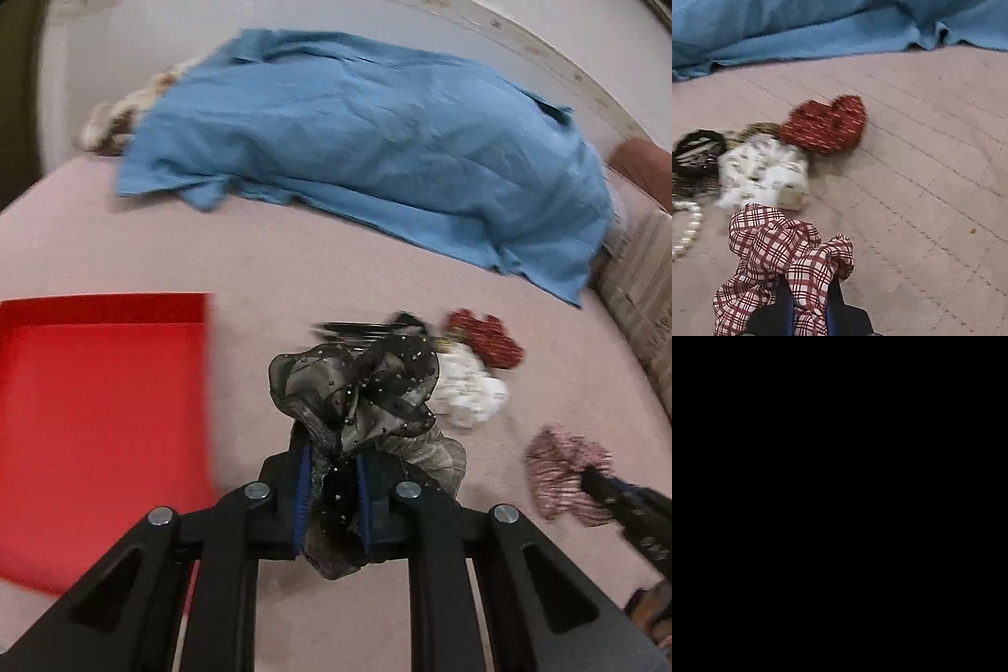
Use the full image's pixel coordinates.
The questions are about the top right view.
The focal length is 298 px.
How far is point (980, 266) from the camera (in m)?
0.172
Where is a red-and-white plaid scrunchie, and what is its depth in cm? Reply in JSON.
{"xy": [781, 244], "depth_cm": 12.3}
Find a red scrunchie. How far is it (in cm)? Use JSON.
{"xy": [824, 126], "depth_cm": 24.9}
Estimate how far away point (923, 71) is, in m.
0.338
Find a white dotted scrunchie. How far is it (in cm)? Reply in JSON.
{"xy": [766, 177], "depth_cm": 22.9}
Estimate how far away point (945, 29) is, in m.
0.365
